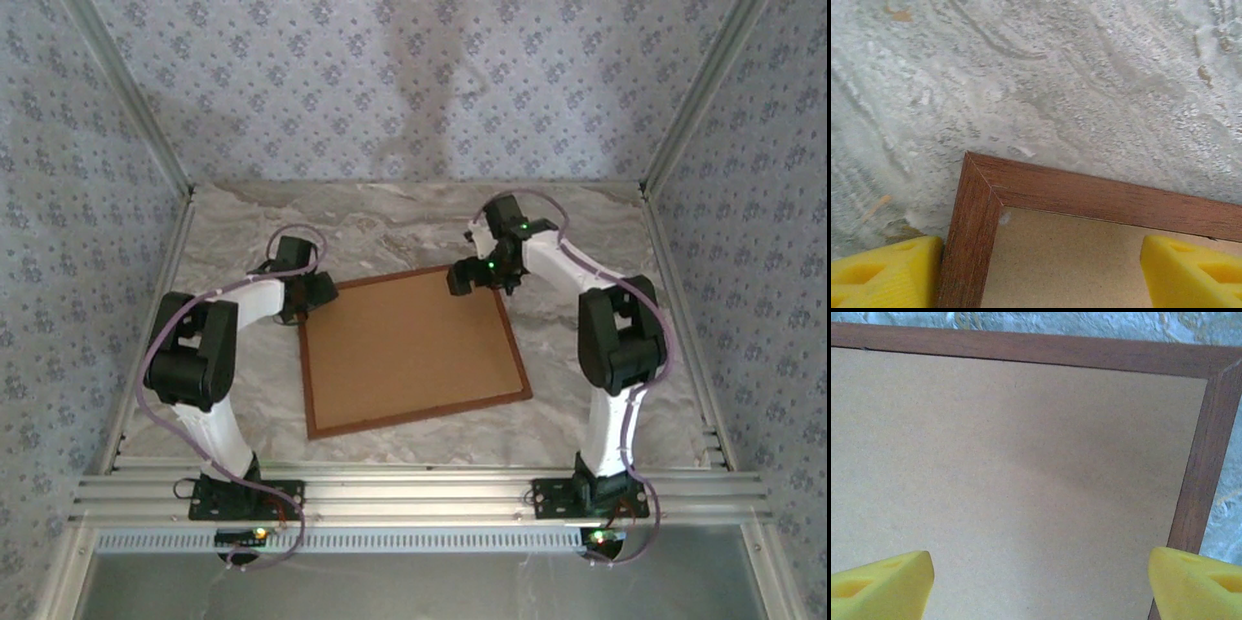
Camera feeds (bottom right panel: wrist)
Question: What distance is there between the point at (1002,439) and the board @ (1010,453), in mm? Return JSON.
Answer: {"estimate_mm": 10}

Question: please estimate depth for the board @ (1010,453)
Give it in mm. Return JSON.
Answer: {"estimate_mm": 161}

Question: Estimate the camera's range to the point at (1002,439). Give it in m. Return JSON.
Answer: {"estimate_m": 0.16}

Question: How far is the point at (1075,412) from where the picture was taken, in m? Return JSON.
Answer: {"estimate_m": 0.15}

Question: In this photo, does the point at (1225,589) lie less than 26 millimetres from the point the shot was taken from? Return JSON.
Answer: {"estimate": false}

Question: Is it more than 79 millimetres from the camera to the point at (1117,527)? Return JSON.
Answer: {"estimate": true}

